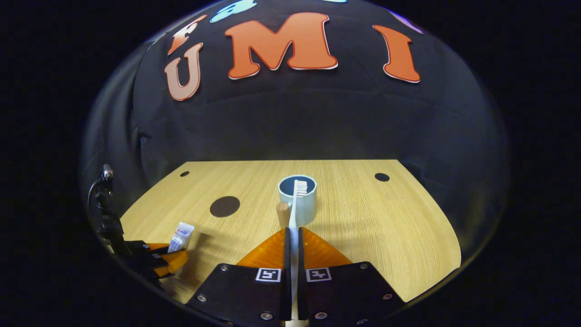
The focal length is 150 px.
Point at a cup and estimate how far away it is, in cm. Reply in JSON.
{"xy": [307, 201], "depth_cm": 25.1}
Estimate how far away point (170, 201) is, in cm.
36.2
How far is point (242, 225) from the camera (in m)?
0.288
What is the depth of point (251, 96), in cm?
41.1
